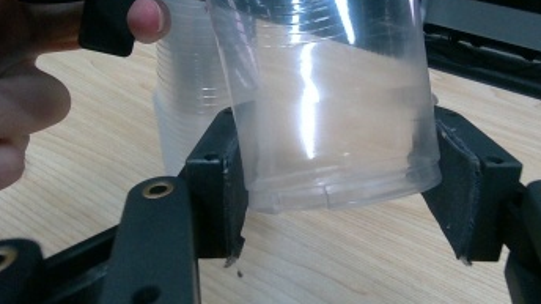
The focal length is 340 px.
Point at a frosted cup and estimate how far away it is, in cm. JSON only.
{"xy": [323, 59], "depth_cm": 7.7}
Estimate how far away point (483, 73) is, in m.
1.748
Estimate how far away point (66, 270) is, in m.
0.061
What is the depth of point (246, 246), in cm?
23.8
